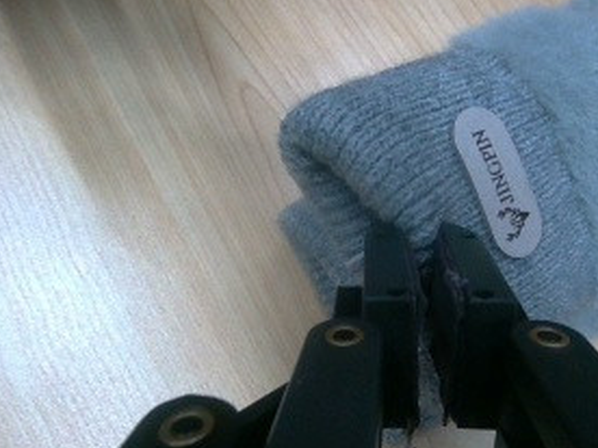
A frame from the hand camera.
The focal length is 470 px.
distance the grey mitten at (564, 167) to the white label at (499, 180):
2.4cm.
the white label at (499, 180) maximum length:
3.7cm.
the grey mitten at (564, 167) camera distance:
11.9cm.
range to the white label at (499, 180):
10.7cm.
